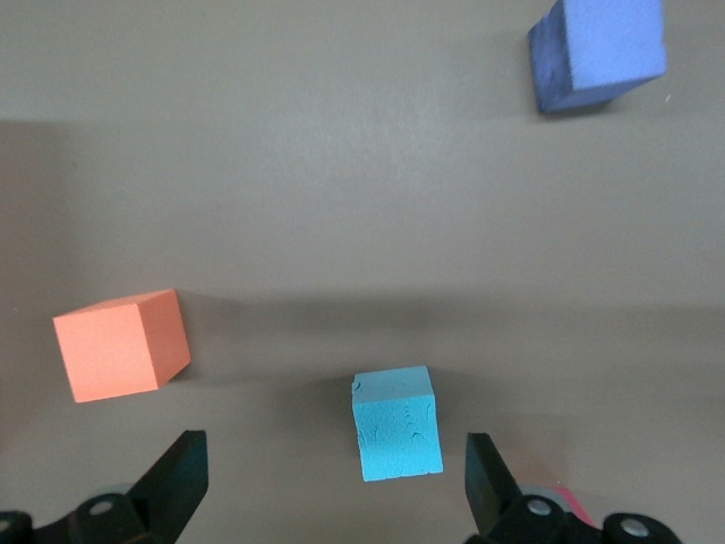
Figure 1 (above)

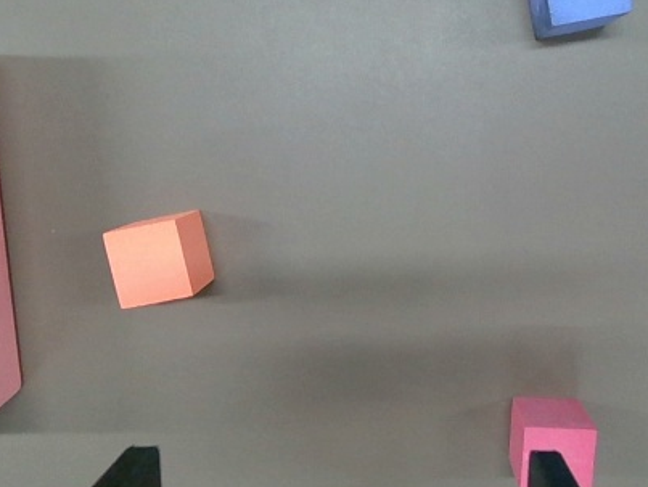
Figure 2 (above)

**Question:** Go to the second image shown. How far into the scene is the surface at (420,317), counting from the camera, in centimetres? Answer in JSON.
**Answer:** {"estimate_cm": 54.3}

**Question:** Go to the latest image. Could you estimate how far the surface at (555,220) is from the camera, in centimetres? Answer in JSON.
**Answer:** {"estimate_cm": 51.2}

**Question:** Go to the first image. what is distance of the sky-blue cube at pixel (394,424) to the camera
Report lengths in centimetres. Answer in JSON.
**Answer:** {"estimate_cm": 30.4}

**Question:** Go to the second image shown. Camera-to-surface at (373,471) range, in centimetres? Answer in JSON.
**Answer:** {"estimate_cm": 57.5}

